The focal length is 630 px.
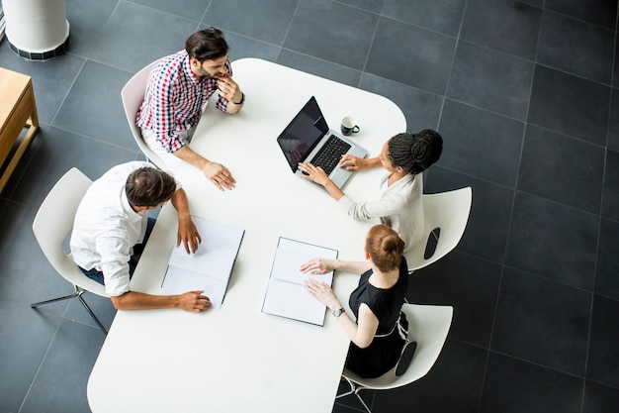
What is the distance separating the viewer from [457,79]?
4.41 meters

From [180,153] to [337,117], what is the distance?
2.57 feet

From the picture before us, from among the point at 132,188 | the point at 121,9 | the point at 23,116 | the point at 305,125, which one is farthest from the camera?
the point at 121,9

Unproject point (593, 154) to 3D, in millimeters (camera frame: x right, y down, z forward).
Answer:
(1932, -349, 4305)

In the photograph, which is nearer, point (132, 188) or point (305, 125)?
point (132, 188)

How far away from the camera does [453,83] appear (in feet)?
14.4

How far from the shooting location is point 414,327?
9.57 ft

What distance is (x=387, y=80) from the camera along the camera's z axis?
432cm

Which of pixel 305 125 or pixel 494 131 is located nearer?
pixel 305 125

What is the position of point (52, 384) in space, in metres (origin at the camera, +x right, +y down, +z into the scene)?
(-1.27, 0.88, 3.15)

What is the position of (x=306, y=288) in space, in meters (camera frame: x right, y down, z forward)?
(-0.01, 0.34, 2.61)

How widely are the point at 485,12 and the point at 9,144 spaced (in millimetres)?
3392

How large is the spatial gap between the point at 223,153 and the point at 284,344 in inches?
36.9

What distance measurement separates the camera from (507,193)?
4.08 m

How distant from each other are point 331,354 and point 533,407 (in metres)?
1.60

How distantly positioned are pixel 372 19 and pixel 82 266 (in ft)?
9.14

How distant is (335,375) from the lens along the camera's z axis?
2463 millimetres

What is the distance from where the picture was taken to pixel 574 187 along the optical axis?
164 inches

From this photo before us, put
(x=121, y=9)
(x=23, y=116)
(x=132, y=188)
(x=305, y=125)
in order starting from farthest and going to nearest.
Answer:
1. (x=121, y=9)
2. (x=23, y=116)
3. (x=305, y=125)
4. (x=132, y=188)

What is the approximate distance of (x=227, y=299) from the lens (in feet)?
8.36

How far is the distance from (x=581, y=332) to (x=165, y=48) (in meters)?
3.13

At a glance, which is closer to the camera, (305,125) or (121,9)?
(305,125)

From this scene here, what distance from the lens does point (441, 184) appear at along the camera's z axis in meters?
4.02
